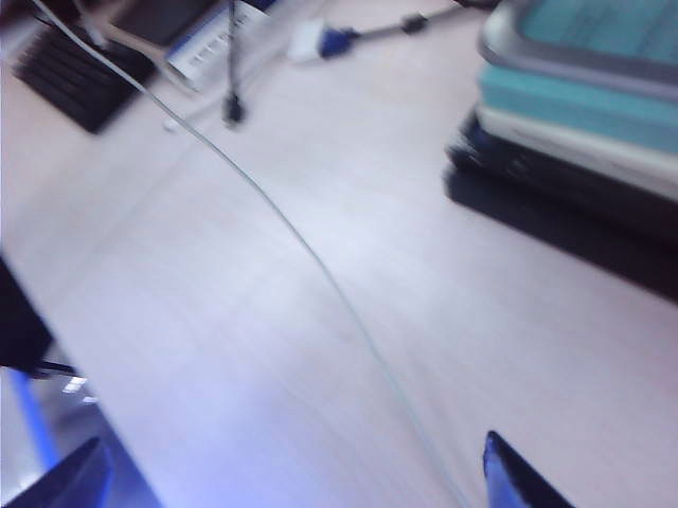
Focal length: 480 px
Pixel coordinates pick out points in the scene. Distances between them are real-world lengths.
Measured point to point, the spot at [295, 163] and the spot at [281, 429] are 26.2 cm apart.
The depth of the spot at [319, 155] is 48.6 cm.
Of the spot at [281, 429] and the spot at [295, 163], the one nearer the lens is the spot at [281, 429].
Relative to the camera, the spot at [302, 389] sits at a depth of 36.2 cm.
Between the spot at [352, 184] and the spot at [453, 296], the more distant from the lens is the spot at [352, 184].
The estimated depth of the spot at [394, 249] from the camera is 39.4 cm.
